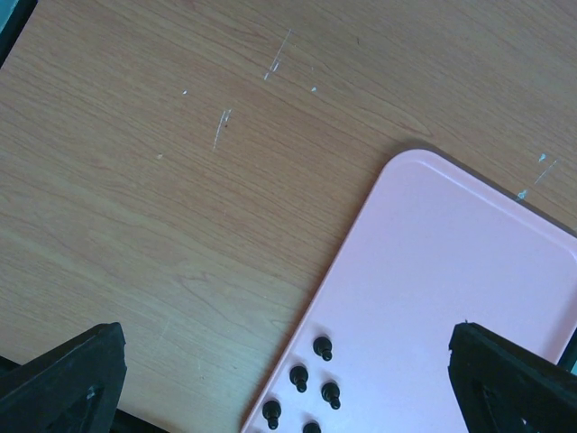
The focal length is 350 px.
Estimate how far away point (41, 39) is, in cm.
26.8
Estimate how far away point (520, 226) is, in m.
0.309
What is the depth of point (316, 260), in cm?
29.5
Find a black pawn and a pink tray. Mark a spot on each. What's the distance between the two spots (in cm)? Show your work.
Black pawn: at (299, 374), depth ~ 28.9 cm
Pink tray: at (439, 253), depth ~ 30.3 cm
Gap across the image ~ 15.6 cm
Depth gap = 30.3 - 28.9 = 1.4 cm
Total distance = sqrt(gap across the image**2 + depth gap**2) = sqrt(15.6**2 + 1.4**2) = 15.7 cm
